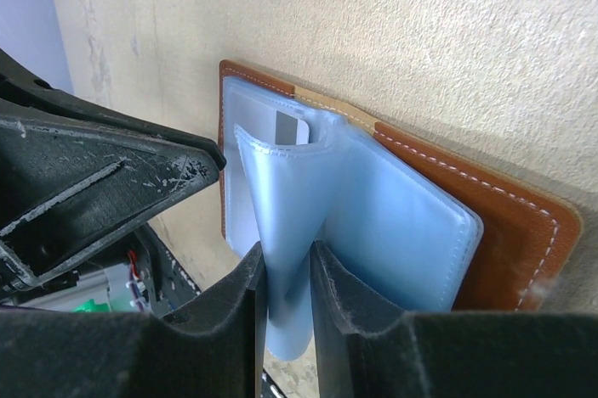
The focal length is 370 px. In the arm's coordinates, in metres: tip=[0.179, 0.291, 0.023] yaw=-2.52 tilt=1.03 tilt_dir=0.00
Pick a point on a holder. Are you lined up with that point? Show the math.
Holder: at (513, 230)
Spot straight below the gripper: (319, 237)
Error right in the picture ≈ 0.076 m
Error up in the picture ≈ 0.032 m
Picture right, in the arm's axes = (cos(yaw), sin(yaw)) = (cos(-2.52), sin(-2.52)) = (-0.813, -0.582)
Picture up, in the arm's axes = (-sin(yaw), cos(yaw)) = (0.582, -0.813)
Move = error right · picture right + error up · picture up = 0.076 · (-0.813, -0.582) + 0.032 · (0.582, -0.813) = (-0.043, -0.070) m
Target = tip + move = (0.179, 0.291) + (-0.043, -0.070) = (0.136, 0.221) m
Length of the move = √((-0.043)² + (-0.070)²) = 0.082 m
Lined up (within 0.02 m)? 0.082 ≥ 0.02, so no
